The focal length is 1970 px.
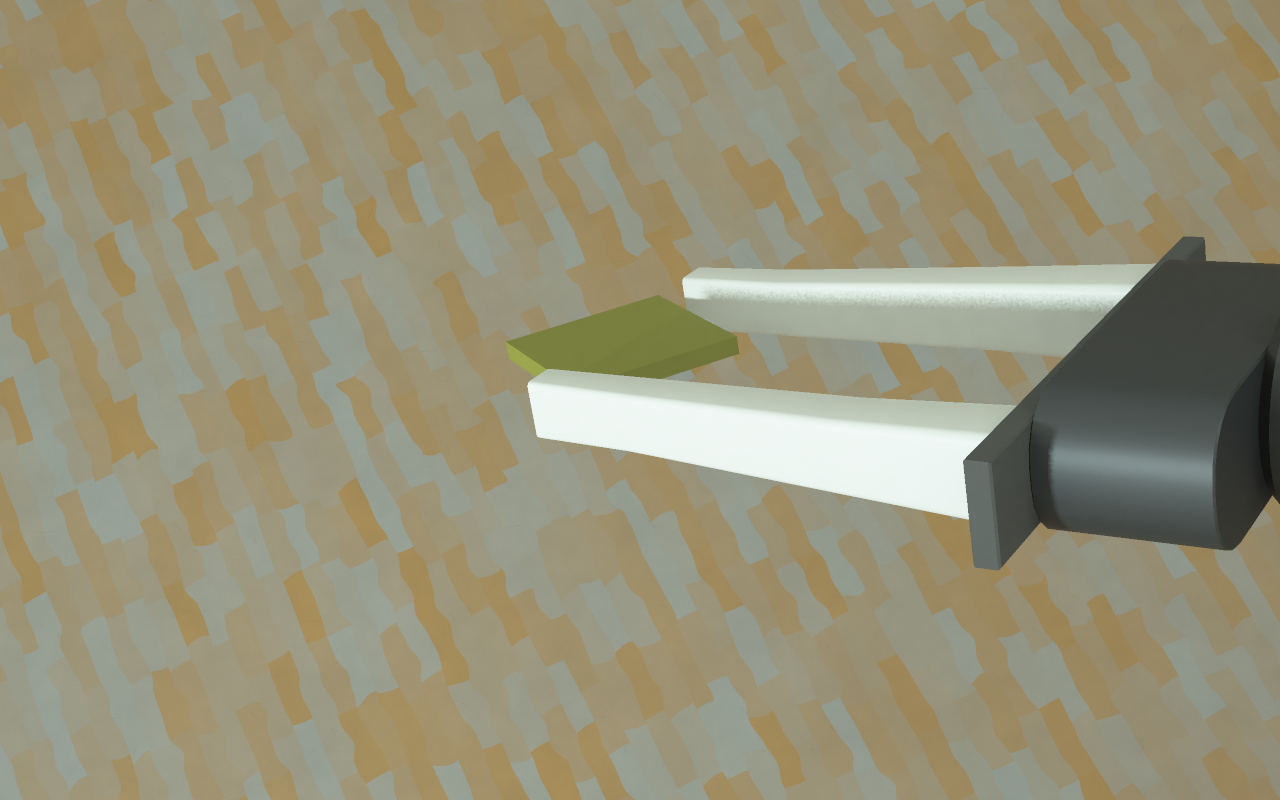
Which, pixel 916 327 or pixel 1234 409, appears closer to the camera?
pixel 1234 409

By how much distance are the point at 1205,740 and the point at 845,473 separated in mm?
1149

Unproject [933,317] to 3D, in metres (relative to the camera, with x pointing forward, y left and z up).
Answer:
(0.493, -0.073, 0.021)

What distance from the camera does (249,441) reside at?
5.416 feet

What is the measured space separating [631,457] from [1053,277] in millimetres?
1140

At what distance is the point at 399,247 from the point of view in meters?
1.704

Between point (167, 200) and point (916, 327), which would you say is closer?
point (916, 327)

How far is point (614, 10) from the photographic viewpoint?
176.9 centimetres

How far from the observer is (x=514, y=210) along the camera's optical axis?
1.705m

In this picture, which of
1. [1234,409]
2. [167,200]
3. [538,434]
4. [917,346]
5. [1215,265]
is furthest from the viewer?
[167,200]

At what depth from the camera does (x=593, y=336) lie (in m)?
0.512

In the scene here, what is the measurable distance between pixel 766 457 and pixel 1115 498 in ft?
0.264

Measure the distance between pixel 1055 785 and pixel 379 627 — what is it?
54.0cm

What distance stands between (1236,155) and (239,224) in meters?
0.855

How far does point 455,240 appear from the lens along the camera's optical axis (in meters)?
1.700

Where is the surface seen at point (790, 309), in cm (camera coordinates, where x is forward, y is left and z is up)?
(51.3, -3.9, 2.4)

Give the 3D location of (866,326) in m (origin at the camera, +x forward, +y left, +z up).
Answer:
(0.504, -0.058, 0.019)

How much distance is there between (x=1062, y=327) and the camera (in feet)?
1.561

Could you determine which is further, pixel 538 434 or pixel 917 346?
pixel 917 346

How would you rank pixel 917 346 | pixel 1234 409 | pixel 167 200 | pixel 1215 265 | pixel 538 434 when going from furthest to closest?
pixel 167 200 > pixel 917 346 > pixel 538 434 > pixel 1215 265 > pixel 1234 409

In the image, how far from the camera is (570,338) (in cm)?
51.3

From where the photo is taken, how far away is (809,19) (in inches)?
68.71

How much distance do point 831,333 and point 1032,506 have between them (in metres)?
0.119
